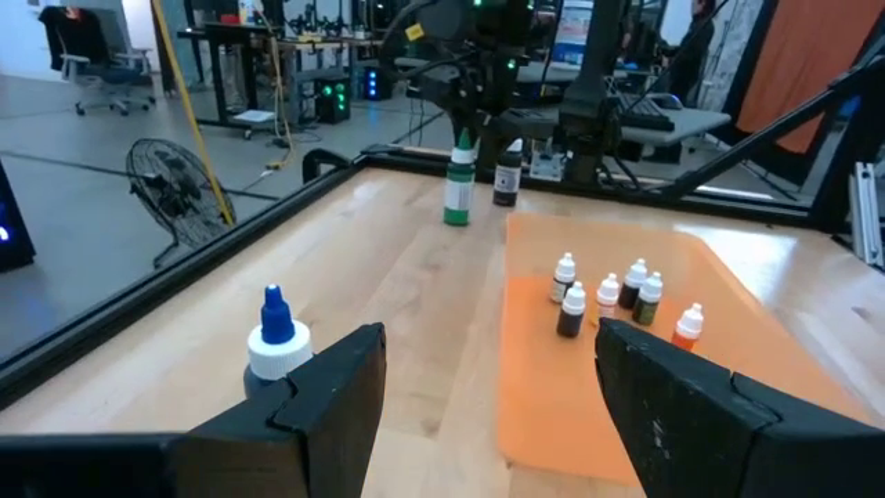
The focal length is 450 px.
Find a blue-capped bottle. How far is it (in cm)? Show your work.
Position in the image: (281, 352)
Edges: (248, 339), (309, 346)
Apparent span = √((309 - 248)² + (346 - 339)²) = 61 px
True span ≈ 2.7 cm
Distance = focal length × true span / apparent span = 450 × 2.7 / 61 = 19.9 cm
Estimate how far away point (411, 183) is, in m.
0.722
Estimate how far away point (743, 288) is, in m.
0.488
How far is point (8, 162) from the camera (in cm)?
305.5
